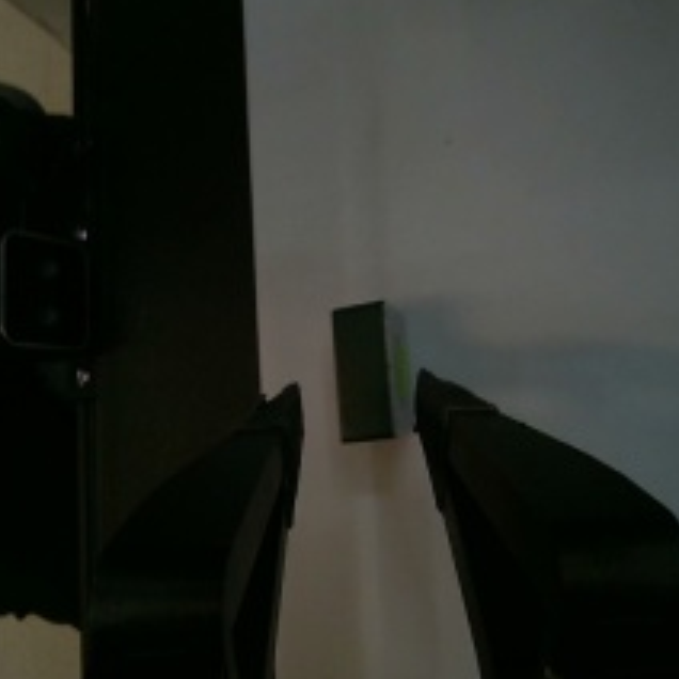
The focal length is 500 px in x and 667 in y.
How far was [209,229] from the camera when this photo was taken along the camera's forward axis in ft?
0.791

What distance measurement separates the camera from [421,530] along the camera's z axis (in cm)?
20.2

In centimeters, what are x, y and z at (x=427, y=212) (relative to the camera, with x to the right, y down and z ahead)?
(3.6, -3.9, 20.7)

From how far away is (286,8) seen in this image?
0.233 m

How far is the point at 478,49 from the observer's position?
0.668 feet

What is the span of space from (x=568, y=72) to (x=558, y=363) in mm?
84

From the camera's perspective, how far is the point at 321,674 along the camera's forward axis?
0.215 m

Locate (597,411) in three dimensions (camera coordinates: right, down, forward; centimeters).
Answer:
(9.4, 2.0, 18.3)

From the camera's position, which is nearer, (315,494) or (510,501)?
(510,501)

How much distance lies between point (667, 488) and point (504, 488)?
122 millimetres

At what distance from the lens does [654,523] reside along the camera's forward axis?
0.242 feet

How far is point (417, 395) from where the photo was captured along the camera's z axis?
0.145 meters

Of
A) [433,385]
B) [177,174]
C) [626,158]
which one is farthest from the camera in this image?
[177,174]

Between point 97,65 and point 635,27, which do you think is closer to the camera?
point 635,27

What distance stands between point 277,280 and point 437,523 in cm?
10.5

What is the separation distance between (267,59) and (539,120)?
0.124m

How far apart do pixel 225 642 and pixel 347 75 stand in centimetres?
19.3

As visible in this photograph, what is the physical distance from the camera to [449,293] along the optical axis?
0.202 m

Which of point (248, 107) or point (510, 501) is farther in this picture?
point (248, 107)

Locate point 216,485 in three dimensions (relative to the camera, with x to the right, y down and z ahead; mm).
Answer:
(-22, 20, 90)

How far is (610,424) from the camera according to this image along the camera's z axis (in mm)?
181

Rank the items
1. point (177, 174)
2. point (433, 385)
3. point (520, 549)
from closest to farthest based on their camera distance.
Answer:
point (520, 549) → point (433, 385) → point (177, 174)

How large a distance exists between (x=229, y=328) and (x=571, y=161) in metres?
0.154
